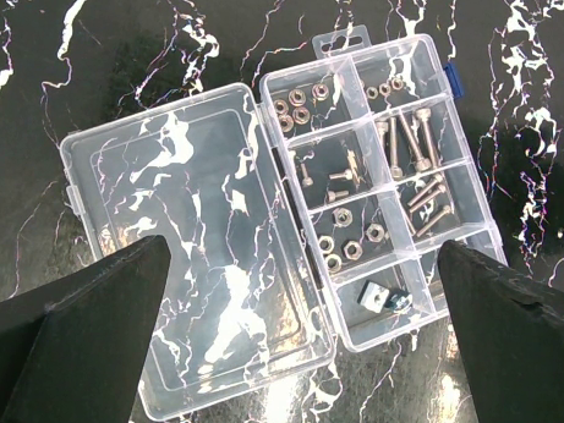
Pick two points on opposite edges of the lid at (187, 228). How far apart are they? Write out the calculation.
True size ≈ 21.3 cm
Edges: (148, 110), (243, 393)
Apparent size = √((243 - 148)² + (393 - 110)²) = 299 px
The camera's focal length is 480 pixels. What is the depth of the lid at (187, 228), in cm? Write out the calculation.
Distance from the camera = focal length · true size / apparent size = 480 · 21.3 / 299 = 34.2 cm
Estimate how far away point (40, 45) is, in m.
0.330
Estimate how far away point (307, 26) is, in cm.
37.1
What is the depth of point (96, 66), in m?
0.336
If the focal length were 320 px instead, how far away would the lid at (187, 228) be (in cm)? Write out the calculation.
Distance from the camera = focal length · true size / apparent size = 320 · 21.3 / 299 = 22.8 cm
